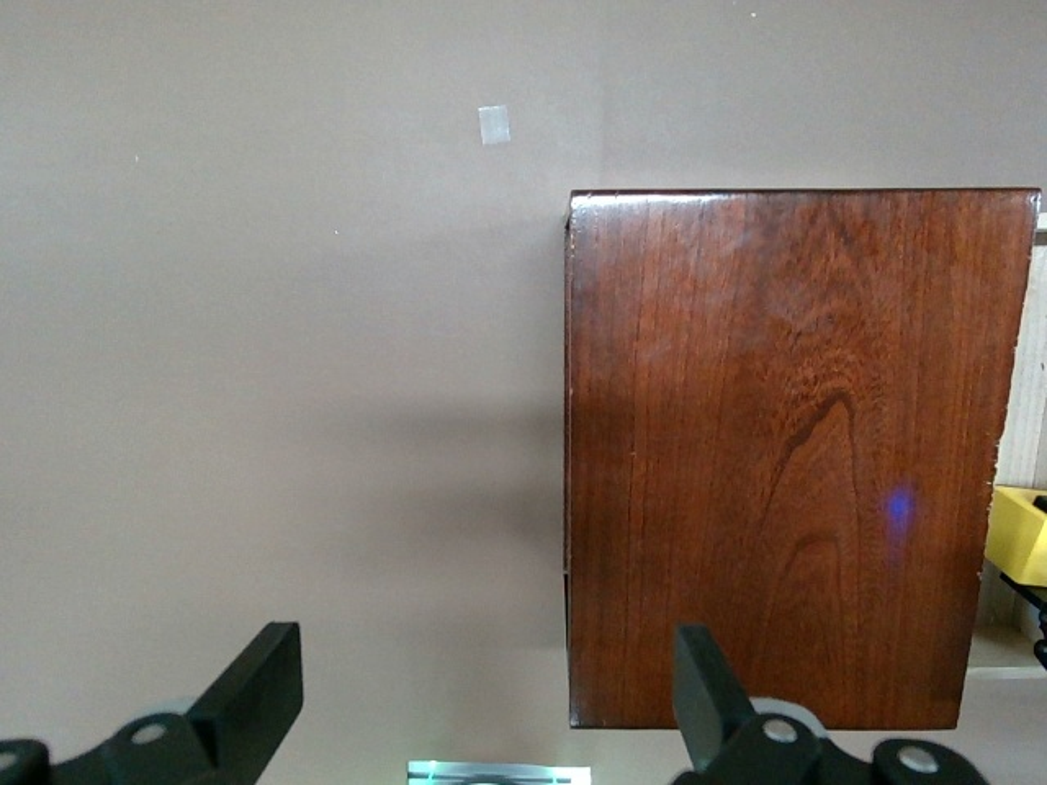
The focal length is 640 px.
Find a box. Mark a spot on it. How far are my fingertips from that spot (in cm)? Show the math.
Where the fingertips would meet: pixel (488, 639), depth ~ 16.4 cm
Box: pixel (786, 442), depth ~ 37.4 cm
Forward = object depth - fingertip depth = 37.4 - 16.4 = 21.0 cm
Right of the fingertips ~ 16.3 cm
Down from the fingertips ~ -3.7 cm
Distance = sqrt(forward**2 + right**2 + down**2) = sqrt(21.0**2 + 16.3**2 + (-3.7)**2) = 26.8 cm
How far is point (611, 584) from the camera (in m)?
0.40
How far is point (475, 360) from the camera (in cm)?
57.9
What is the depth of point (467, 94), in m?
0.53
